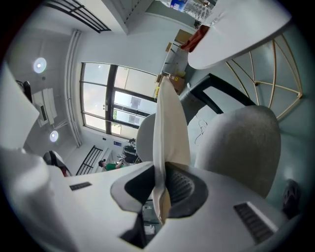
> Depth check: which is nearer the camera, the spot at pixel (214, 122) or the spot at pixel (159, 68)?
The spot at pixel (214, 122).
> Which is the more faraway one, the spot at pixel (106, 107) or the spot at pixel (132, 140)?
The spot at pixel (132, 140).
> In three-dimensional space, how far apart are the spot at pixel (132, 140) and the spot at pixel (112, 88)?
8.2 ft.
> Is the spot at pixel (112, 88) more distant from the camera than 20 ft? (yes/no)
No.
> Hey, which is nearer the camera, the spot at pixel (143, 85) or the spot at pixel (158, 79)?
The spot at pixel (158, 79).
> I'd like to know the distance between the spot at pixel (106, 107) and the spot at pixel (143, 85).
6.2 ft.
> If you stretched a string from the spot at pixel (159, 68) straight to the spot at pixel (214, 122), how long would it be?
9.0 ft.
